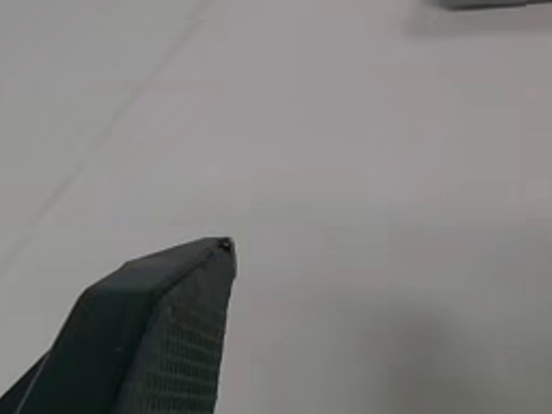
camera range gap the spot at pixel (x=527, y=402) over the spot at pixel (x=98, y=339)	5 centimeters
the spot at pixel (x=412, y=72) z-depth	20 centimeters
closer one (the spot at pixel (x=188, y=313), the spot at pixel (x=192, y=42))	the spot at pixel (x=188, y=313)
true distance the spot at pixel (x=192, y=42) to the spot at pixel (x=188, y=313)	21 centimeters
range to the spot at pixel (x=464, y=367)	14 centimeters
range the spot at pixel (x=412, y=72) to the spot at pixel (x=464, y=367)	9 centimeters
